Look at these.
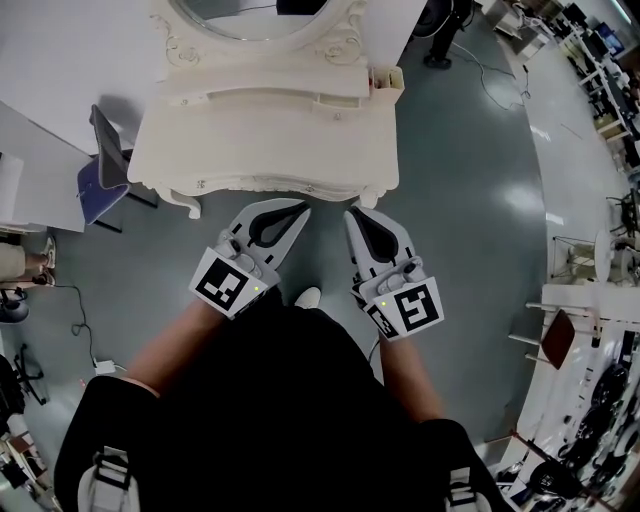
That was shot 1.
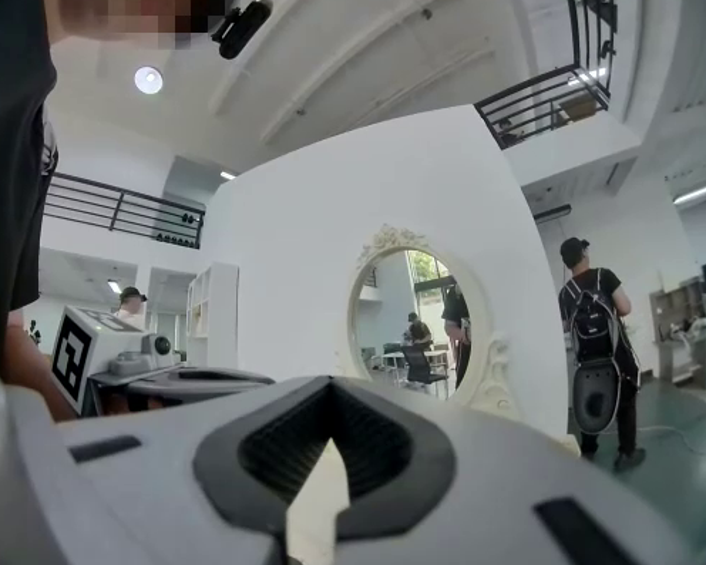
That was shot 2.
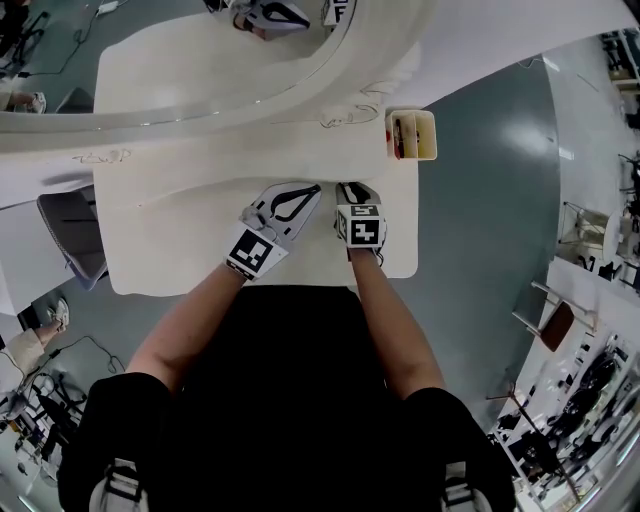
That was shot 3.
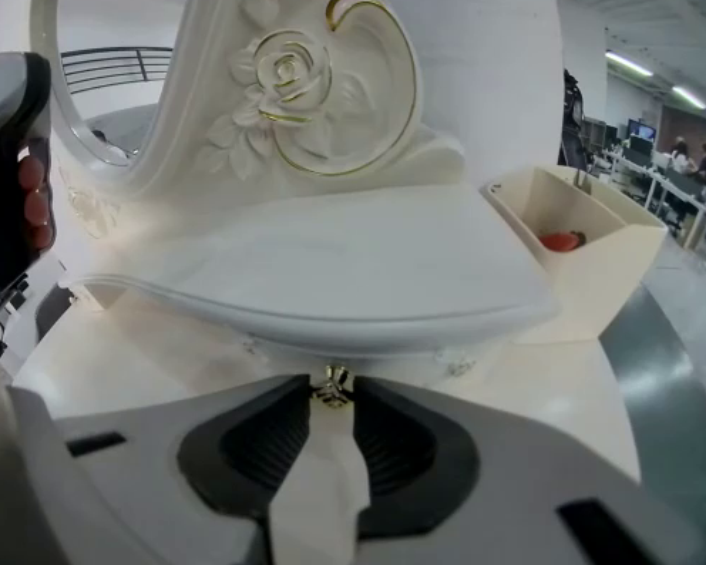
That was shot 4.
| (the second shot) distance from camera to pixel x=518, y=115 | 2151 mm |
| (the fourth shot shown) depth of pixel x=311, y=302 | 83 mm |
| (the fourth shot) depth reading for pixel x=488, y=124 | 142 mm |
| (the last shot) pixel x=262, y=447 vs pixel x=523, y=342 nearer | Pixel x=262, y=447 |
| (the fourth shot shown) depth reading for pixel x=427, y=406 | 75 mm |
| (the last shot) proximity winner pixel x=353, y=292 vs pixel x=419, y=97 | Pixel x=353, y=292 |
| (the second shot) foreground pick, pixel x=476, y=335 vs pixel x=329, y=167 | Pixel x=476, y=335 |
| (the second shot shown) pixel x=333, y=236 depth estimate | 1067 mm |
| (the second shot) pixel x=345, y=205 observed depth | 1051 mm |
